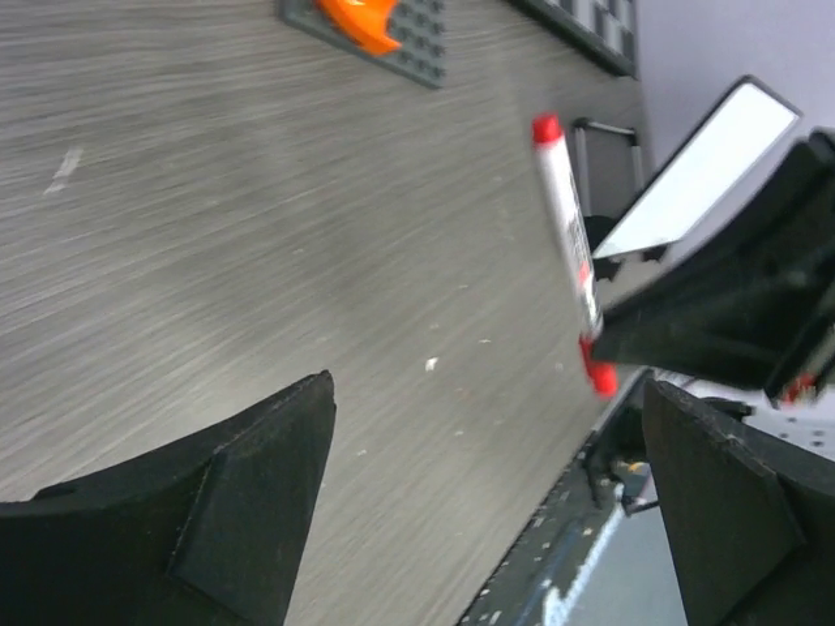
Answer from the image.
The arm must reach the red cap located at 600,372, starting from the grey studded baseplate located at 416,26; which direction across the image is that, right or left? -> right
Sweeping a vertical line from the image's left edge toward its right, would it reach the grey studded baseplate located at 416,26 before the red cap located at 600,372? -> yes
